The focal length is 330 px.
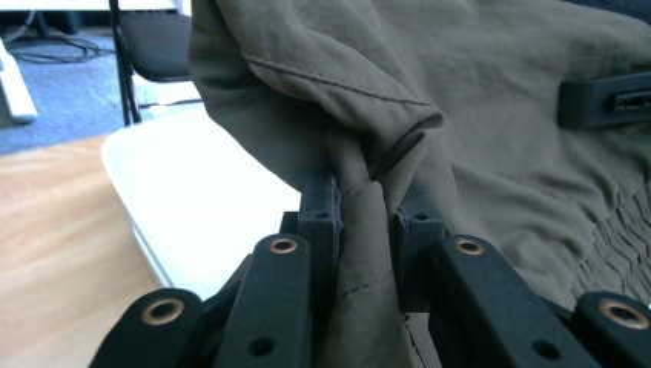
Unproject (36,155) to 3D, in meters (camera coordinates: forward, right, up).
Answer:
(0.341, -0.299, 0.030)

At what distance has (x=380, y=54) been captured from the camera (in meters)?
0.114

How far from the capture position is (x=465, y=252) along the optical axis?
7.1cm

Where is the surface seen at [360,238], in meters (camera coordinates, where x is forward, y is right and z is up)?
(0.084, 0.009, -0.014)

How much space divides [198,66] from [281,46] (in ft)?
0.092

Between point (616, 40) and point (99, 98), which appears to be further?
point (99, 98)

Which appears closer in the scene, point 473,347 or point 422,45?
point 473,347

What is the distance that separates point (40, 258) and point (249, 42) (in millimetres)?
292

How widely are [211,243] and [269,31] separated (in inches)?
10.08

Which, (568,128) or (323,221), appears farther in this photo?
(568,128)

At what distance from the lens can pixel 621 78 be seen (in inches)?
6.06

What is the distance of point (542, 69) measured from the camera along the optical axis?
0.554 feet

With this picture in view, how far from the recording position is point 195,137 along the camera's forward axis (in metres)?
0.305

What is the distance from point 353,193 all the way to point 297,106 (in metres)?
0.033

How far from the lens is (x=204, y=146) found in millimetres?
317

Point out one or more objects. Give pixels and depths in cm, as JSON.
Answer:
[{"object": "garment", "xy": [478, 115], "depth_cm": 16.9}, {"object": "white tray", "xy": [208, 201], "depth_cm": 34.4}]

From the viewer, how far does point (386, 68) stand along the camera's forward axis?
0.114 meters

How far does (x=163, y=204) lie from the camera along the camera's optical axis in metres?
0.320
